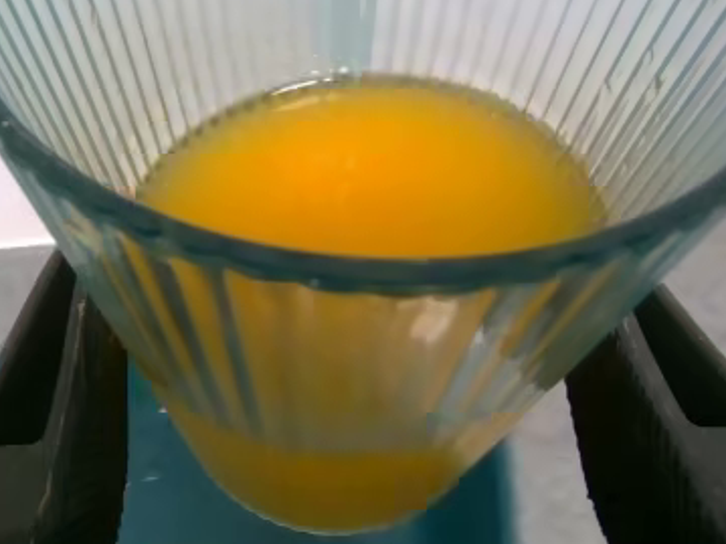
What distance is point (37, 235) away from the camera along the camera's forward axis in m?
0.417

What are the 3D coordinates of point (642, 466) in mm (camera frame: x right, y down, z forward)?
(35, 25, 88)

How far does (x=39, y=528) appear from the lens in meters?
0.065

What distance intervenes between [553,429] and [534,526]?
0.163ft

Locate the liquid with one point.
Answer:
(371,178)

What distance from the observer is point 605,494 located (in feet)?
0.323

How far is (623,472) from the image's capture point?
0.307ft

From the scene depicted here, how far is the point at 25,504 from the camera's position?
0.218 ft

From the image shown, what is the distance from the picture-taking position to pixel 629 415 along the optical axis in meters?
0.091

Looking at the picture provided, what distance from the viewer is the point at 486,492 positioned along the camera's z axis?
26.0cm

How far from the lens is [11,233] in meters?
0.415

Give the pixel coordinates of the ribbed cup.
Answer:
[381, 217]

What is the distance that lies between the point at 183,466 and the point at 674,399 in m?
0.285

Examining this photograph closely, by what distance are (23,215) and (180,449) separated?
0.640ft

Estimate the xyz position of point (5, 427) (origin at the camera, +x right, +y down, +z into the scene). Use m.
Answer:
(-0.044, 0.019, 0.076)
